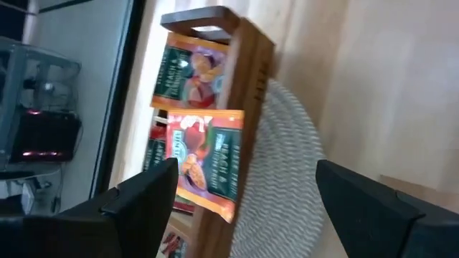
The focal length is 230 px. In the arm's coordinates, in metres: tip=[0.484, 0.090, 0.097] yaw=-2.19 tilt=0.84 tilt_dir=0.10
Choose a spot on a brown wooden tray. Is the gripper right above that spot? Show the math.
Brown wooden tray: pixel (251, 52)
Where the gripper would land: (307, 177)
Gap right in the image ≈ -0.019 m
Gap up in the image ≈ 0.089 m
Image right, in the arm's axes = (cos(yaw), sin(yaw)) = (cos(-2.19), sin(-2.19)) = (-0.580, -0.814)
Image up, in the arm's axes = (-sin(yaw), cos(yaw)) = (0.814, -0.580)
Move = gap right · image right + gap up · image up = -0.019 · (-0.580, -0.814) + 0.089 · (0.814, -0.580) = (0.083, -0.036) m
New position = tip + move = (0.484, 0.090) + (0.083, -0.036) = (0.567, 0.054) m
Distance to move = √(0.083² + (-0.036)²) = 0.090 m
Lined up (within 0.02 m)? 0.090 ≥ 0.02, so no
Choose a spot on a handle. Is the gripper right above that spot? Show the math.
Handle: pixel (217, 16)
Where the gripper would land: (307, 177)
Gap right in the image ≈ -0.025 m
Gap up in the image ≈ 0.100 m
Image right, in the arm's axes = (cos(yaw), sin(yaw)) = (cos(-2.19), sin(-2.19)) = (-0.580, -0.814)
Image up, in the arm's axes = (-sin(yaw), cos(yaw)) = (0.814, -0.580)
Move = gap right · image right + gap up · image up = -0.025 · (-0.580, -0.814) + 0.100 · (0.814, -0.580) = (0.096, -0.038) m
New position = tip + move = (0.484, 0.090) + (0.096, -0.038) = (0.580, 0.052) m
Distance to move = √(0.096² + (-0.038)²) = 0.103 m
Lined up (within 0.02 m)? 0.103 ≥ 0.02, so no
